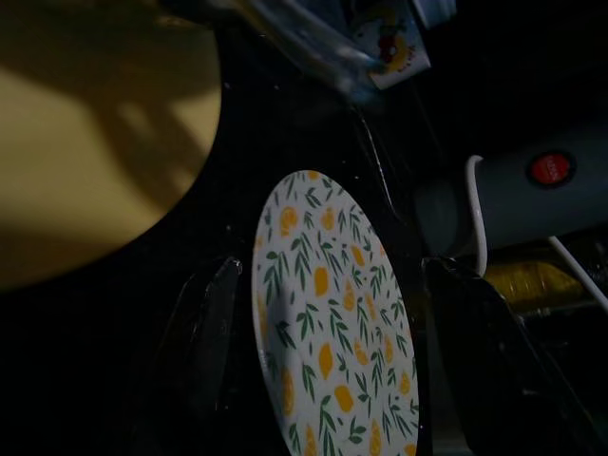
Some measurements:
### camera to the plate at pixel (332, 332) distance pls
[centimeters] Number only.
22.5

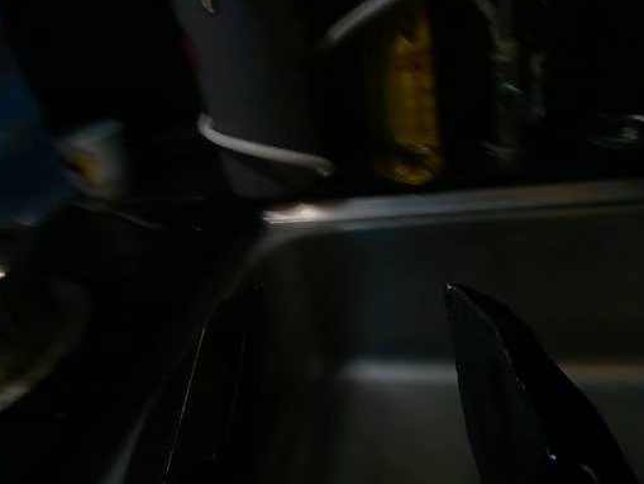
### camera to pixel (343, 212) distance pls
[centimeters] Number only.
49.9

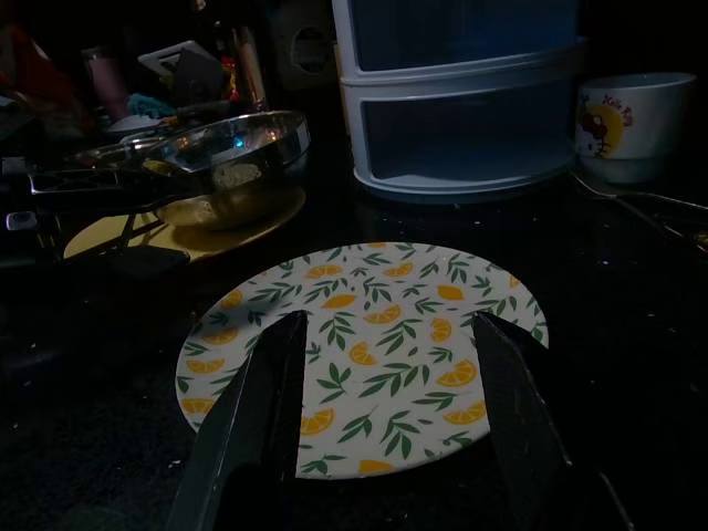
### camera to pixel (446, 374) distance pls
[centimeters] Number only.
20.4

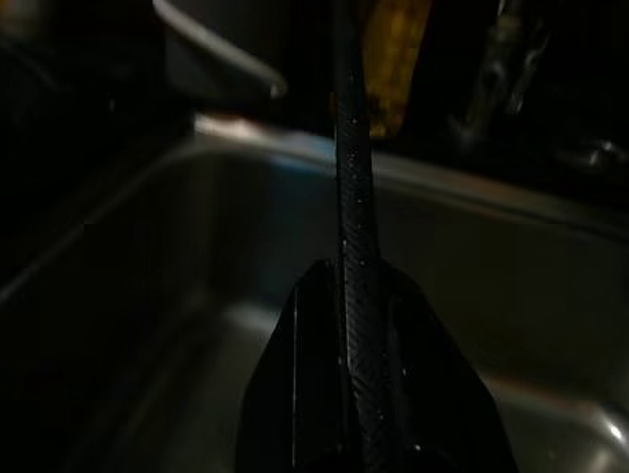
### camera to pixel (323, 404) distance pls
[centimeters] Number only.
6.9

